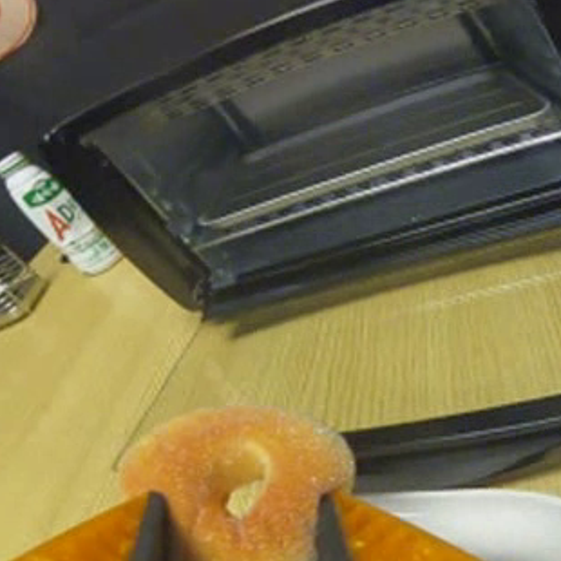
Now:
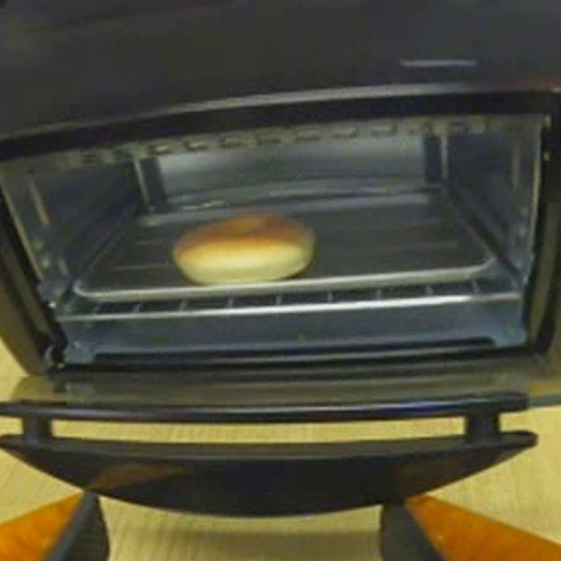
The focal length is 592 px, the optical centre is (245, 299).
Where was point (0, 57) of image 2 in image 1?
[67, 63]
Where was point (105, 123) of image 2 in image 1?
[159, 76]
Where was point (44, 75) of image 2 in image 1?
[115, 66]
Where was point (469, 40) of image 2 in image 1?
out of view
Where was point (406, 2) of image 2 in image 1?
out of view
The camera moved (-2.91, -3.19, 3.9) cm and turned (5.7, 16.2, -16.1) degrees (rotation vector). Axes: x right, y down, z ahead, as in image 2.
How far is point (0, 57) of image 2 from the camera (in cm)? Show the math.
Same point in image 1: (67, 63)
Lens distortion: too large to triangulate
Estimated depth ≈ 69.8 cm
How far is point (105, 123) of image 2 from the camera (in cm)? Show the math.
Same point in image 1: (159, 76)
Lens distortion: too large to triangulate
Estimated depth ≈ 25.4 cm
